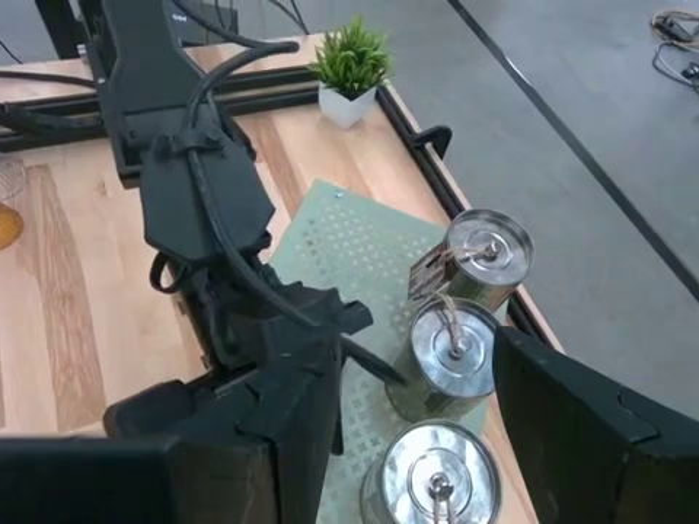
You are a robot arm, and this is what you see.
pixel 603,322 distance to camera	169.8 centimeters
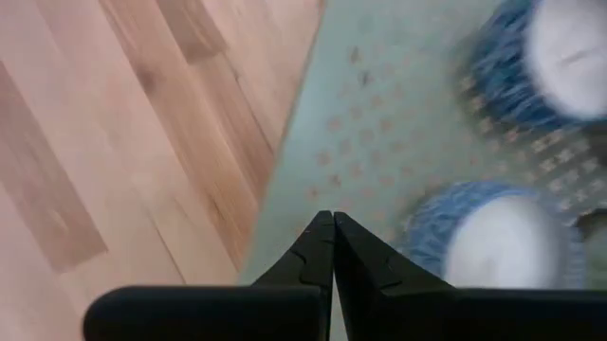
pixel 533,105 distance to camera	11.6 centimeters
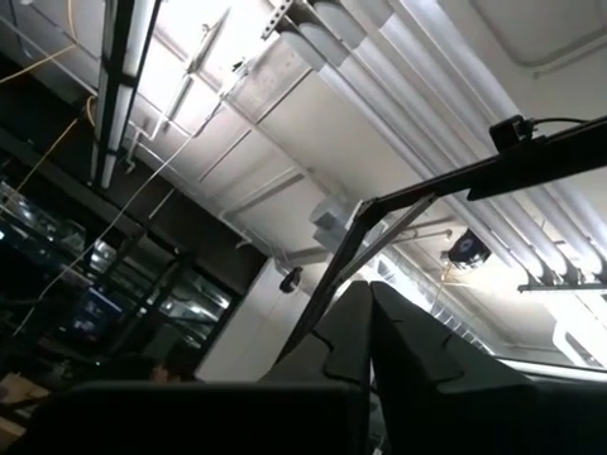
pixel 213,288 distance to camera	462.1 centimeters
